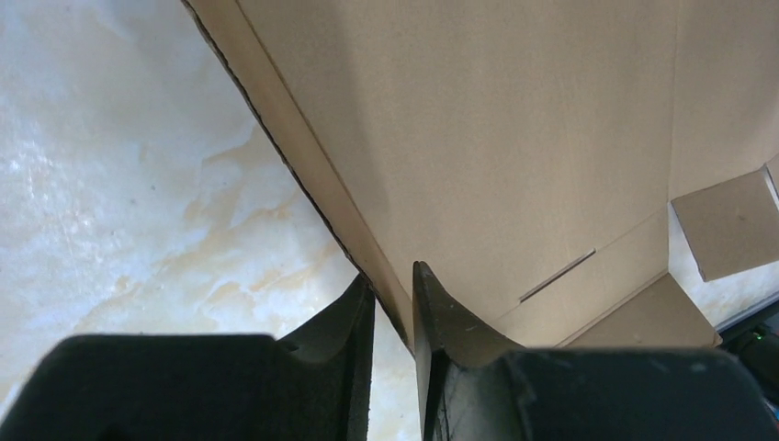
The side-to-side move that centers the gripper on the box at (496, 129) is 0.047 m right.
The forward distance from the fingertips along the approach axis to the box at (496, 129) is 0.072 m.
